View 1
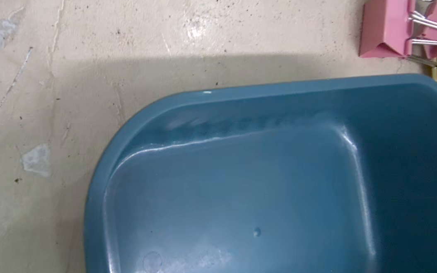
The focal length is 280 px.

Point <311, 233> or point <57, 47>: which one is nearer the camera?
point <57, 47>
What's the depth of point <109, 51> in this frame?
15.6 centimeters
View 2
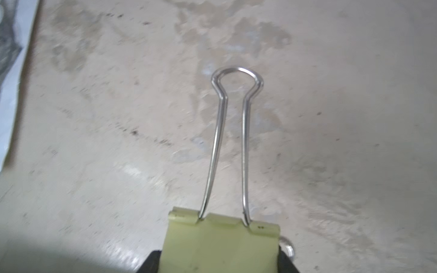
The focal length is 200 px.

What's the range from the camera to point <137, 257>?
20.1 centimeters
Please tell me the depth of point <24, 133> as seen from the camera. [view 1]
12.7 centimeters
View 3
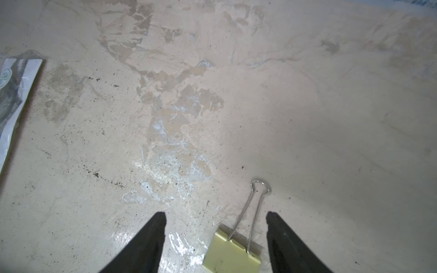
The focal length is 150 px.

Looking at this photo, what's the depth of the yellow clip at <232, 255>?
16.3 centimeters
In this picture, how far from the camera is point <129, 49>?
23.6 centimeters
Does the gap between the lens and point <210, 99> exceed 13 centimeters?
yes
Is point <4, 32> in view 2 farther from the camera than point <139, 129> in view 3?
yes
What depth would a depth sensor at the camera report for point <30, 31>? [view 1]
13.3 centimeters
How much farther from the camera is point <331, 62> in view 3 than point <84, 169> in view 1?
4.8 centimeters
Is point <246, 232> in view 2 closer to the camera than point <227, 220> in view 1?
yes
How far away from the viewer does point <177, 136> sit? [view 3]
19.8 centimeters
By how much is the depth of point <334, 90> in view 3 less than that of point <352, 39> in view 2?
2.8 centimeters
